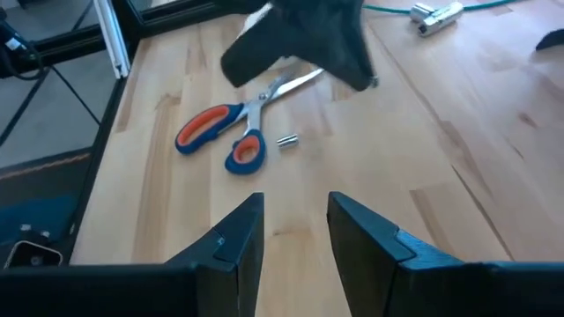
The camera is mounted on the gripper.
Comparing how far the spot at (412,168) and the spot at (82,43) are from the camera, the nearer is the spot at (412,168).
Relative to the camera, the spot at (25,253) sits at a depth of 232mm.
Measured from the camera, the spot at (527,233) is 209mm away.
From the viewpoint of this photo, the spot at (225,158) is 309mm away.
